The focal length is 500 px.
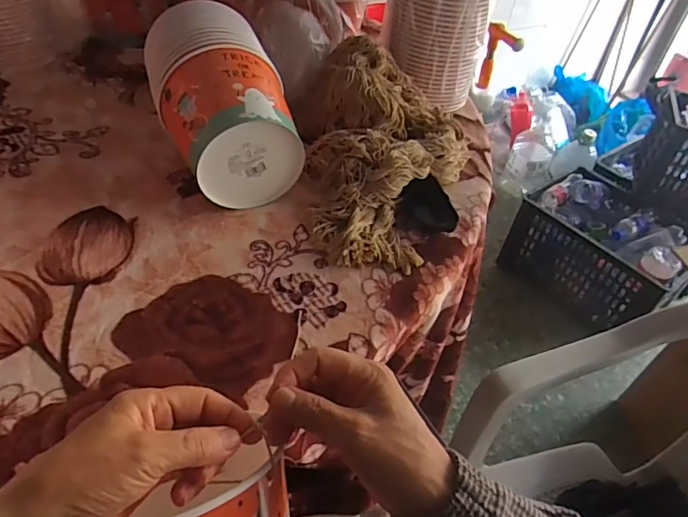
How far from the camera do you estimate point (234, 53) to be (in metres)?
0.601

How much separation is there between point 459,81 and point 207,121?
476 millimetres

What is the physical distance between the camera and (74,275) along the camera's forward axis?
1.751 feet

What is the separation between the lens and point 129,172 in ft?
2.205

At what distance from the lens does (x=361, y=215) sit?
2.035 ft

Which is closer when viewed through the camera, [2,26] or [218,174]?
[218,174]

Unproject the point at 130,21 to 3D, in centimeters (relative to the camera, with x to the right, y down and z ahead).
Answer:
(-39.9, -44.2, 93.5)

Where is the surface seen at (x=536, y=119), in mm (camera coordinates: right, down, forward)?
(783, -566, 2009)

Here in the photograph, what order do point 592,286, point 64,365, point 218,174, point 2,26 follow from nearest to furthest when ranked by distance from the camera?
1. point 64,365
2. point 218,174
3. point 2,26
4. point 592,286

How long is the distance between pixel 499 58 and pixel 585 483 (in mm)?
2191

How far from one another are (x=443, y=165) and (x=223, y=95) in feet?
1.034

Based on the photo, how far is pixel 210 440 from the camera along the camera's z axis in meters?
0.278

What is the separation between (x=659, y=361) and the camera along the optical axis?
3.987 ft

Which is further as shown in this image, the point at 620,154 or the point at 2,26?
the point at 620,154

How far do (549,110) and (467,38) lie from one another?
1443 millimetres

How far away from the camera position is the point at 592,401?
135.7 cm

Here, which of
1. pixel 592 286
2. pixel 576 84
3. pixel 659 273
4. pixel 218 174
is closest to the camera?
pixel 218 174

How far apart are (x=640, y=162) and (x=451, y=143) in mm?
1190

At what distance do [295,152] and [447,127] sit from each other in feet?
0.811

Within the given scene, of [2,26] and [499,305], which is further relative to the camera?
[499,305]

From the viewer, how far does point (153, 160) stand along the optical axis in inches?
27.29

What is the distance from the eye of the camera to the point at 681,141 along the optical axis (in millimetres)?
1361

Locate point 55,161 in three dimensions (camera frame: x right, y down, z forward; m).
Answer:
(-0.389, -0.131, 0.678)
